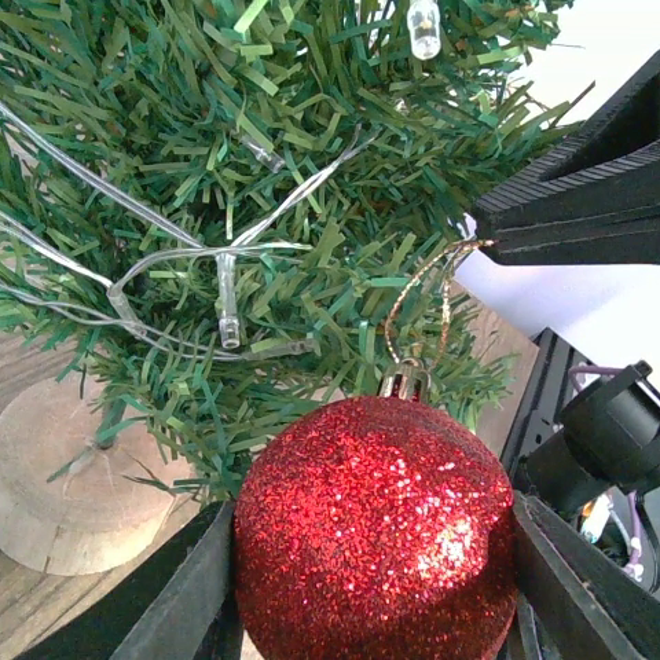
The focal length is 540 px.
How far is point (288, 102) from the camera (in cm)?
13.1
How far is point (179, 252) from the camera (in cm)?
14.3
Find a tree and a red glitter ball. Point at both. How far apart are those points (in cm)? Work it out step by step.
Tree: at (205, 106), depth: about 12.6 cm
Red glitter ball: at (373, 519), depth: about 7.2 cm
Difference across the image: about 8.8 cm
Depth difference = 12.6 - 7.2 = 5.4 cm
Straight-line distance = sqrt(difference across the image^2 + depth difference^2) = sqrt(8.8^2 + 5.4^2) = 10.3 cm
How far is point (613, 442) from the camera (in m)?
0.40
